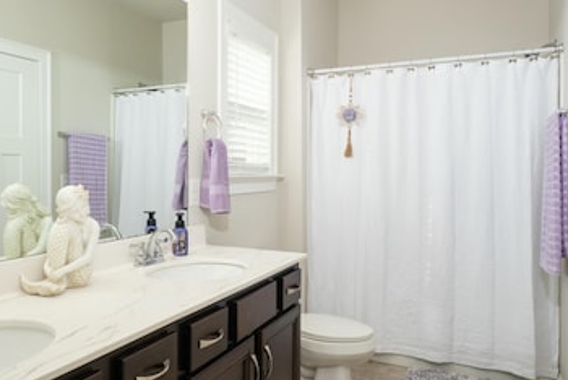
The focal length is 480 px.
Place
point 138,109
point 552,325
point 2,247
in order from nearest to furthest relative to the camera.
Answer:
point 2,247 < point 138,109 < point 552,325

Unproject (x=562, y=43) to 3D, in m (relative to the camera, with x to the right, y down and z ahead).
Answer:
(1.44, -0.77, 2.60)

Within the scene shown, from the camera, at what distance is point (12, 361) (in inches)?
43.1

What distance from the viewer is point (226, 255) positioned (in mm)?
2073

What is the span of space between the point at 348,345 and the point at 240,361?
954 millimetres

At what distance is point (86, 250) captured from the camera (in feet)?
4.79

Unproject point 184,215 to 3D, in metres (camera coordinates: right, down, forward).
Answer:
(-0.45, 0.11, 2.10)

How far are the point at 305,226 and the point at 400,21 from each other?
1.73 m

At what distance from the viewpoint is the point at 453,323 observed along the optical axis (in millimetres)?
2932

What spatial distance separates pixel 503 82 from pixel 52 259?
8.20 feet

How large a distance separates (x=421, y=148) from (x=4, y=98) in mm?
2311

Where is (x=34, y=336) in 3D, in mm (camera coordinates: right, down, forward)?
(-601, 353, 1123)

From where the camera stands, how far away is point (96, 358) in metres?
0.98

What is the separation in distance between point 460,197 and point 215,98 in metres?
1.55

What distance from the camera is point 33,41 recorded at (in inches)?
56.7

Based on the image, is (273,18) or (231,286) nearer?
(231,286)

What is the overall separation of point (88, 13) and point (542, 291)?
2.66 metres

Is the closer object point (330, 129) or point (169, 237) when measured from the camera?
point (169, 237)

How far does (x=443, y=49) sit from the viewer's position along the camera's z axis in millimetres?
3569

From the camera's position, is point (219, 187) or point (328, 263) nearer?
point (219, 187)

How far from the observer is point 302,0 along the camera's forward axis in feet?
10.1

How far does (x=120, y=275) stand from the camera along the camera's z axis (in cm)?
166

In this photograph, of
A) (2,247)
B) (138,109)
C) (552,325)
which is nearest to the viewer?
(2,247)
